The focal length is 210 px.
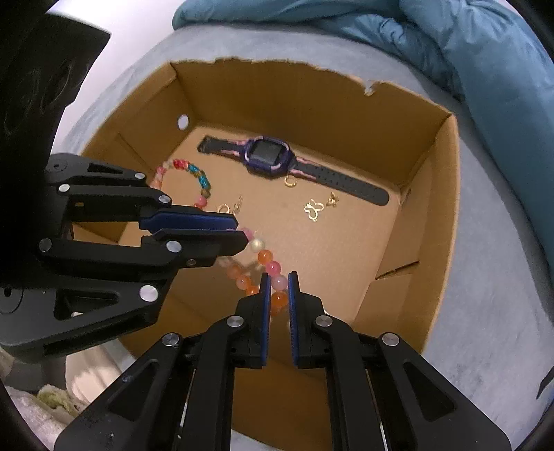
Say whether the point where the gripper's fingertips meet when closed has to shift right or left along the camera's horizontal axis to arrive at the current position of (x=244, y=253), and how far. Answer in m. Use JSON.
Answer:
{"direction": "left", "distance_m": 0.036}

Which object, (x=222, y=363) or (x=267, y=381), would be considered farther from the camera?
(x=267, y=381)

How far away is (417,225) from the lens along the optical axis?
0.12 metres

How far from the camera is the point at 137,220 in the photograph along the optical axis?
0.10 metres

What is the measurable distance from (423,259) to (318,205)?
0.12 m

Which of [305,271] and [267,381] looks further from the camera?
[305,271]

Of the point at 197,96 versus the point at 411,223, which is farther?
the point at 197,96

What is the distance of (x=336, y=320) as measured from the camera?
77 mm

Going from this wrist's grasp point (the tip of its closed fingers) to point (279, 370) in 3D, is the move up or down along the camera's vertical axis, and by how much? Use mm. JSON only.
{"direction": "down", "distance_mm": 75}

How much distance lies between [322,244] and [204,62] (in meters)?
0.22

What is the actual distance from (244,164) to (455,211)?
19.3cm

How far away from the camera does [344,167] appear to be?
212 mm

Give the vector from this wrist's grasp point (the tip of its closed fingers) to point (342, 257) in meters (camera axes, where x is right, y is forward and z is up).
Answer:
(0.052, 0.056, 0.011)

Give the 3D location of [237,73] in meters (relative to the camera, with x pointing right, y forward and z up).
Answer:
(-0.045, 0.164, 0.151)

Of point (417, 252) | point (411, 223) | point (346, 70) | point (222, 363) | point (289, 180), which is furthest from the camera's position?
point (346, 70)

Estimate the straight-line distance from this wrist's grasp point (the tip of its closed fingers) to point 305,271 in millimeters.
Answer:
59

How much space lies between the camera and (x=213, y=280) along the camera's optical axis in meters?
0.19

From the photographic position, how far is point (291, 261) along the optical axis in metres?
0.19

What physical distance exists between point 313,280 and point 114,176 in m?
0.17

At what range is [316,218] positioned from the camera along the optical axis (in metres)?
0.20

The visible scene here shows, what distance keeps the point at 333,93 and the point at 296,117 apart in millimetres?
53

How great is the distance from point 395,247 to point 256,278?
0.12m

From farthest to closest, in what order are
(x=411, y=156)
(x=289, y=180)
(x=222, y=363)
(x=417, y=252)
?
(x=289, y=180) > (x=411, y=156) > (x=417, y=252) > (x=222, y=363)

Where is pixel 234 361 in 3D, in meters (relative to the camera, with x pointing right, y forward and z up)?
(-0.017, 0.063, -0.047)

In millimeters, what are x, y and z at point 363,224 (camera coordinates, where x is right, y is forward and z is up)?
(76, 192, 4)

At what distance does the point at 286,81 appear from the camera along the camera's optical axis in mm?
154

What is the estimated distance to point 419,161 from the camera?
15.5cm
